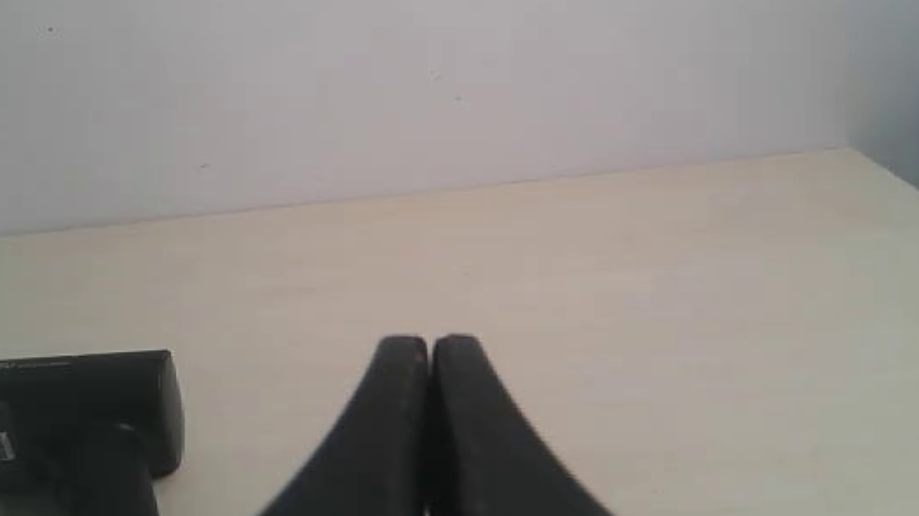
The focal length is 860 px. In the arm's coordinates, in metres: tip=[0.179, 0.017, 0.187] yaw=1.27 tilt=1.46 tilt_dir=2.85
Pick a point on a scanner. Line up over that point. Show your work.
Scanner: pixel (84, 445)
Where the gripper would land: below the picture
Offset right in the picture ≈ -0.150 m
Offset up in the picture ≈ 0.169 m
Picture right, in the arm's axes = (cos(yaw), sin(yaw)) = (cos(1.27), sin(1.27)) = (0.296, 0.955)
Picture up, in the arm's axes = (-sin(yaw), cos(yaw)) = (-0.955, 0.296)
Move = offset right × picture right + offset up × picture up = -0.150 × (0.296, 0.955) + 0.169 × (-0.955, 0.296) = (-0.206, -0.093) m
Goal = tip + move = (0.179, 0.017) + (-0.206, -0.093) = (-0.027, -0.076) m
Length of the move = √((-0.206)² + (-0.093)²) = 0.226 m
Lined up already (within 0.02 m)? 0.226 ≥ 0.02, so no
